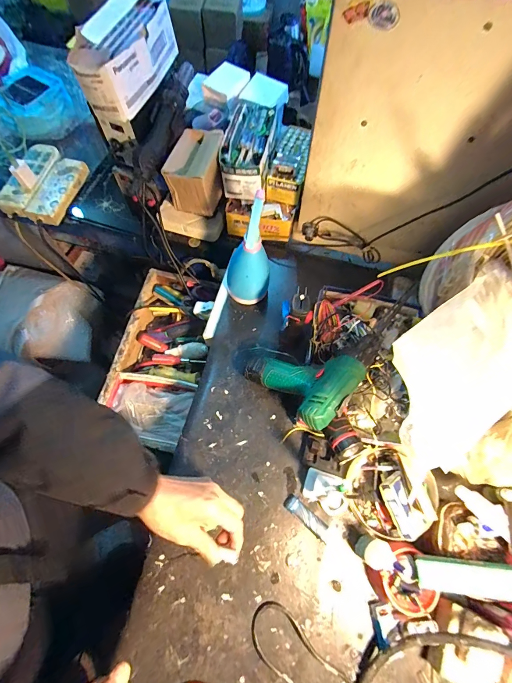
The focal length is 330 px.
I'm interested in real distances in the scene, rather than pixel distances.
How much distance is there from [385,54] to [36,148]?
2.658 feet

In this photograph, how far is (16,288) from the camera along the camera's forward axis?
1.034 meters

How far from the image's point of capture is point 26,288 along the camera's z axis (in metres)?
1.014

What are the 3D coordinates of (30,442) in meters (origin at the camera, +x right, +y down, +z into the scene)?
(-0.227, 0.101, 0.328)

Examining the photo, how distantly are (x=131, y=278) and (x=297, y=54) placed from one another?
1.436 meters

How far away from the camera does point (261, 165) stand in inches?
23.84

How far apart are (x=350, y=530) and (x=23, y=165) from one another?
39.00 inches

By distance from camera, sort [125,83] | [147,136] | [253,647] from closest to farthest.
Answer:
1. [253,647]
2. [125,83]
3. [147,136]

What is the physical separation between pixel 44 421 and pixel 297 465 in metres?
0.376

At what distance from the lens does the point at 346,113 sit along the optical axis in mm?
469

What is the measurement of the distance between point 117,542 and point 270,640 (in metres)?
0.927

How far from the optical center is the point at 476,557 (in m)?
0.455

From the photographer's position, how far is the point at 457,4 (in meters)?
0.350

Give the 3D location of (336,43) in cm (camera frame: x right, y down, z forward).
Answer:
(9.8, -36.6, 40.2)

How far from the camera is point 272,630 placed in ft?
1.518

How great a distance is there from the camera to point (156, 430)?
65.7 centimetres

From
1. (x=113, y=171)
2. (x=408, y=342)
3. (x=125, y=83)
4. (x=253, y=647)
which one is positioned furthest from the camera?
(x=113, y=171)

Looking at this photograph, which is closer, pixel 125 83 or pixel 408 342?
pixel 408 342

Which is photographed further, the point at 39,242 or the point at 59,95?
the point at 39,242

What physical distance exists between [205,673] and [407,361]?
1.639 ft

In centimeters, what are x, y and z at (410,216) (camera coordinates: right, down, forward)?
(28.4, -23.0, 60.0)

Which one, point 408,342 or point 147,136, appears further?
point 147,136

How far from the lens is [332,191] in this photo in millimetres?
595
